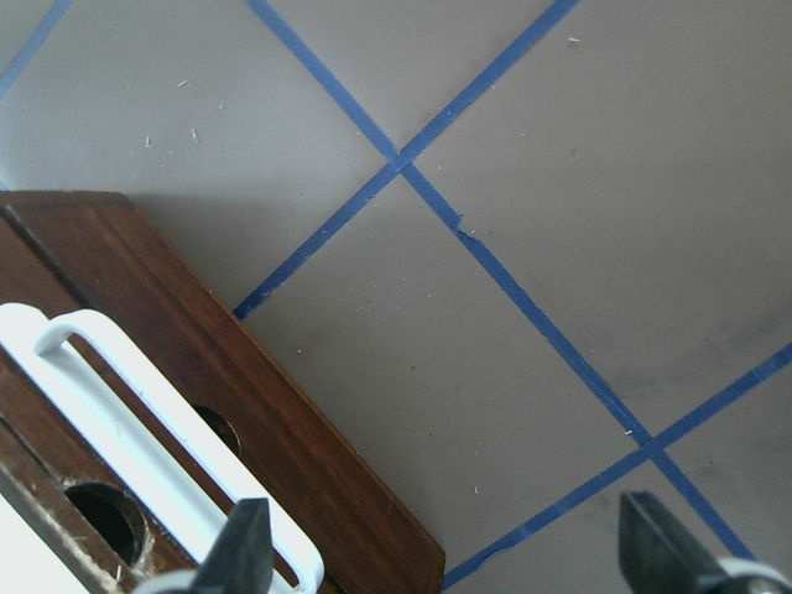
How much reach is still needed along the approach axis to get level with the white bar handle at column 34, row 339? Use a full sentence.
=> The approach depth from the fingertips to the white bar handle at column 34, row 339 is about 89 millimetres.
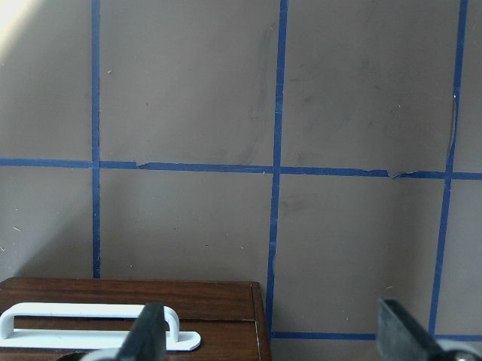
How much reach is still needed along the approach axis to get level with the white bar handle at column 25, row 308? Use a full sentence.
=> The approach depth from the fingertips to the white bar handle at column 25, row 308 is about 152 millimetres.
